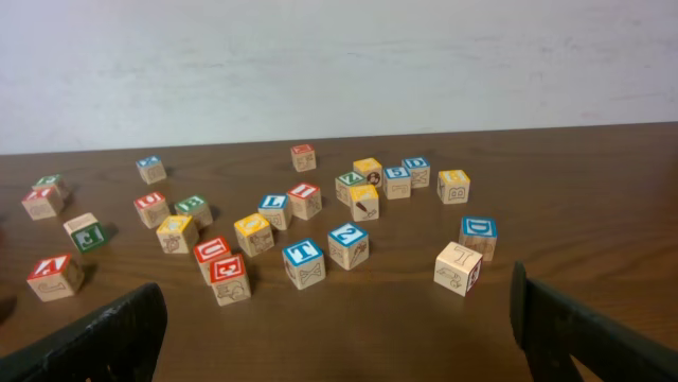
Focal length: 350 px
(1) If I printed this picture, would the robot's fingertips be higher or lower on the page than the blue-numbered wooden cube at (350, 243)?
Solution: The robot's fingertips are lower in the picture.
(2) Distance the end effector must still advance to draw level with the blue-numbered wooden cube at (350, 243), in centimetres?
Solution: Something like 21 centimetres.
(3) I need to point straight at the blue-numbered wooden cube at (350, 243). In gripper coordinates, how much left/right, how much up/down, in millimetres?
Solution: In the gripper frame, pointing the fingers straight at the blue-numbered wooden cube at (350, 243) calls for a shift of 12 millimetres right and 112 millimetres down.
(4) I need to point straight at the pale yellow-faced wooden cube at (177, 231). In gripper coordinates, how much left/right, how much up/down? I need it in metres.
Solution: Move the gripper 0.17 metres left and 0.12 metres down.
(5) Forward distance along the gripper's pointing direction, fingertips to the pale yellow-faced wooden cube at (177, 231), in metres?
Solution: Roughly 0.24 metres.
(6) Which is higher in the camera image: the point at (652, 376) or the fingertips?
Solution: The fingertips are higher in the camera image.
